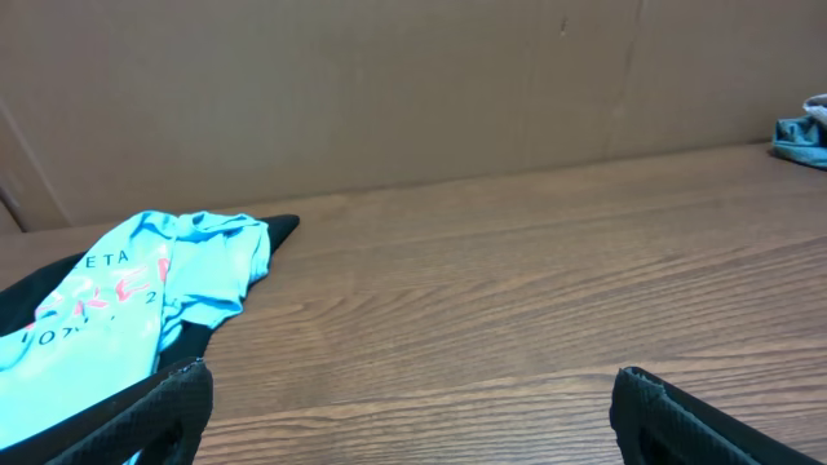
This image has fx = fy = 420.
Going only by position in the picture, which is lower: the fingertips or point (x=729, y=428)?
point (x=729, y=428)

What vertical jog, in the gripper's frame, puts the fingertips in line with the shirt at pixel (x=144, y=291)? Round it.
down 0.14 m

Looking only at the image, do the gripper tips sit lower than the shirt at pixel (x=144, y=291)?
yes

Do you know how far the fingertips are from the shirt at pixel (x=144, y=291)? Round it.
0.38 m

